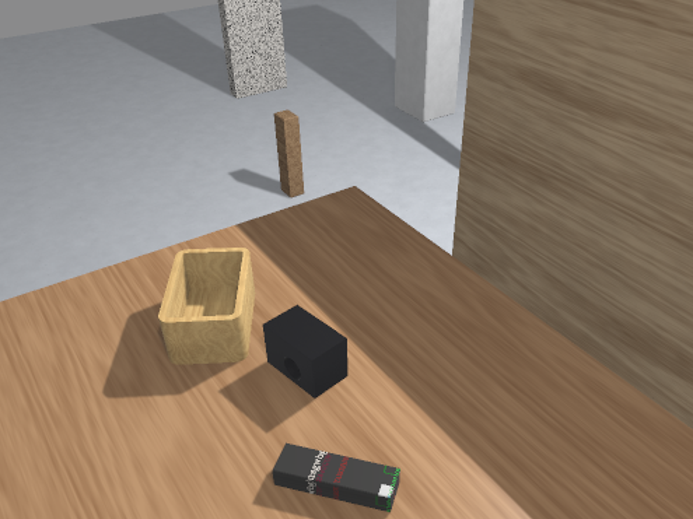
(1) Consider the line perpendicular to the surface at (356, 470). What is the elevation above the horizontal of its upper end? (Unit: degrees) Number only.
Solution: 90
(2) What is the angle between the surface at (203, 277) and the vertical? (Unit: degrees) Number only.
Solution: 0
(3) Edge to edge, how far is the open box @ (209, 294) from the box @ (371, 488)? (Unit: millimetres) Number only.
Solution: 151
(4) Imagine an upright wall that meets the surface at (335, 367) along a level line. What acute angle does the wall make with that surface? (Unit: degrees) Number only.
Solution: 0
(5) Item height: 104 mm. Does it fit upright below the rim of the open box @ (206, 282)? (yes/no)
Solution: no
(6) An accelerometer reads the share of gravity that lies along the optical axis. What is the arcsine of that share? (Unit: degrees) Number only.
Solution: 35
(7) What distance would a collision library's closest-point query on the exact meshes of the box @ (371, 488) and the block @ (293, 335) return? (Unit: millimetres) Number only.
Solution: 80
